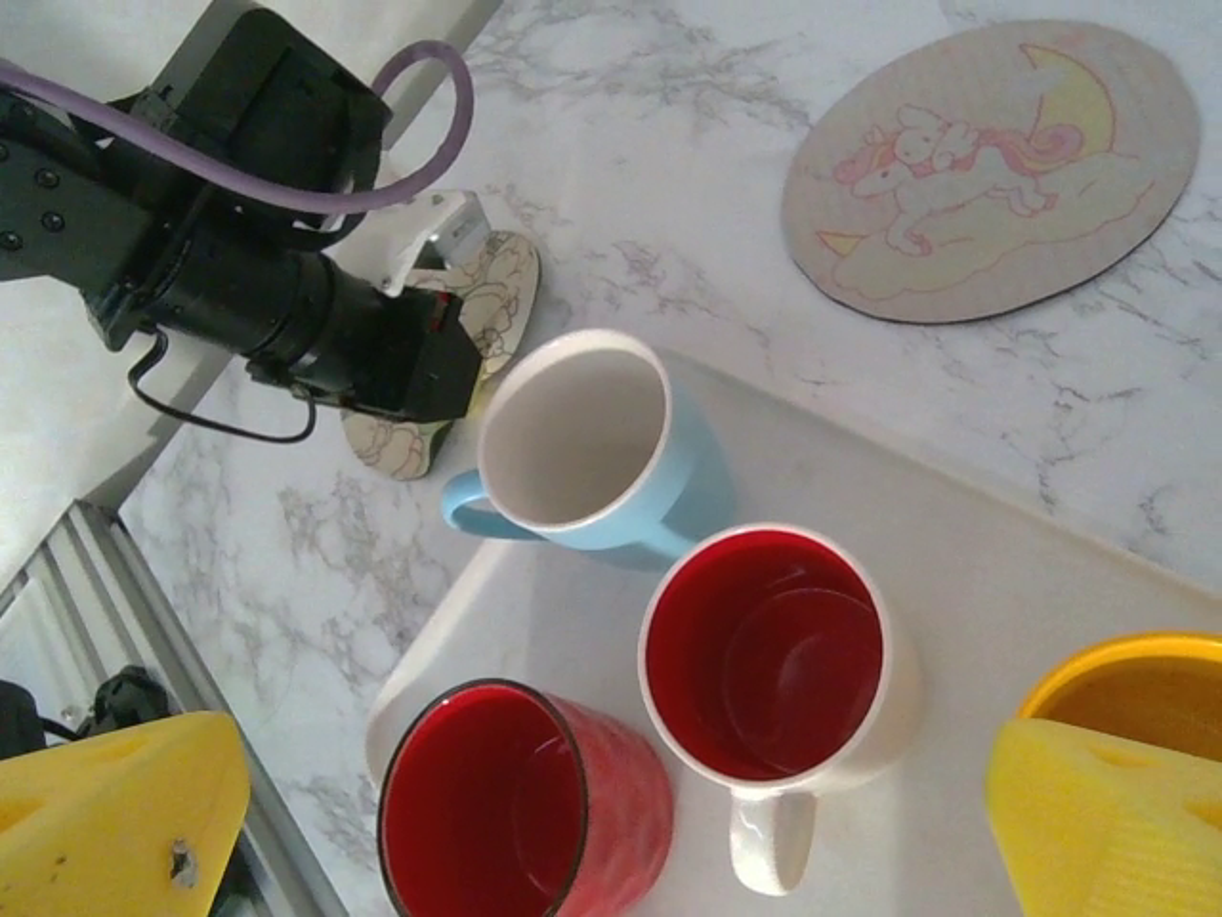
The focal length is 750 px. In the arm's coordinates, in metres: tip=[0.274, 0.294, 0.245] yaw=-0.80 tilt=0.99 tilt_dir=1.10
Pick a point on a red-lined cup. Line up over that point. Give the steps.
Red-lined cup: pixel (527, 807)
Going straight down, the gripper lands at: (893, 822)
Offset right in the image ≈ -0.152 m
Offset up in the image ≈ 0.008 m
Image right, in the arm's axes = (cos(yaw), sin(yaw)) = (cos(-0.80), sin(-0.80)) = (0.697, -0.717)
Image up, in the arm's axes = (-sin(yaw), cos(yaw)) = (0.717, 0.697)
Move = offset right × image right + offset up × image up = -0.152 × (0.697, -0.717) + 0.008 × (0.717, 0.697) = (-0.100, 0.115) m
Goal = tip + move = (0.274, 0.294) + (-0.100, 0.115) = (0.174, 0.409) m
Length of the move = √((-0.100)² + 0.115²) = 0.152 m
Lined up before moving (within 0.02 m)? 0.152 ≥ 0.02, so no
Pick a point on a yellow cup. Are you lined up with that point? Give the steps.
Yellow cup: pixel (1148, 688)
Going straight down, the gripper lands at: (893, 822)
Offset right in the image ≈ 0.085 m
Offset up in the image ≈ 0.034 m
Image right, in the arm's axes = (cos(yaw), sin(yaw)) = (cos(-0.80), sin(-0.80)) = (0.697, -0.717)
Image up, in the arm's axes = (-sin(yaw), cos(yaw)) = (0.717, 0.697)
Move = offset right × image right + offset up × image up = 0.085 × (0.697, -0.717) + 0.034 × (0.717, 0.697) = (0.084, -0.037) m
Goal = tip + move = (0.274, 0.294) + (0.084, -0.037) = (0.358, 0.257) m
Length of the move = √(0.084² + (-0.037)²) = 0.092 m
Lined up (within 0.02 m)? 0.092 ≥ 0.02, so no
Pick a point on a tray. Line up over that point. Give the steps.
Tray: pixel (999, 591)
Going straight down, the gripper lands at: (893, 822)
Offset right in the image ≈ 0.052 m
Offset up in the image ≈ 0.079 m
Image right, in the arm's axes = (cos(yaw), sin(yaw)) = (cos(-0.80), sin(-0.80)) = (0.697, -0.717)
Image up, in the arm's axes = (-sin(yaw), cos(yaw)) = (0.717, 0.697)
Move = offset right × image right + offset up × image up = 0.052 × (0.697, -0.717) + 0.079 × (0.717, 0.697) = (0.093, 0.018) m
Goal = tip + move = (0.274, 0.294) + (0.093, 0.018) = (0.367, 0.312) m
Length of the move = √(0.093² + 0.018²) = 0.095 m
Lined up before moving (within 0.02 m)? 0.095 ≥ 0.02, so no
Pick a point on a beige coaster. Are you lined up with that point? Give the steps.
Beige coaster: pixel (990, 170)
Going straight down, the gripper lands at: (893, 822)
Offset right in the image ≈ 0.092 m
Offset up in the image ≈ 0.280 m
Image right, in the arm's axes = (cos(yaw), sin(yaw)) = (cos(-0.80), sin(-0.80)) = (0.697, -0.717)
Image up, in the arm's axes = (-sin(yaw), cos(yaw)) = (0.717, 0.697)
Move = offset right × image right + offset up × image up = 0.092 × (0.697, -0.717) + 0.280 × (0.717, 0.697) = (0.265, 0.129) m
Goal = tip + move = (0.274, 0.294) + (0.265, 0.129) = (0.539, 0.423) m
Length of the move = √(0.265² + 0.129²) = 0.295 m
Lined up (within 0.02 m)? 0.295 ≥ 0.02, so no
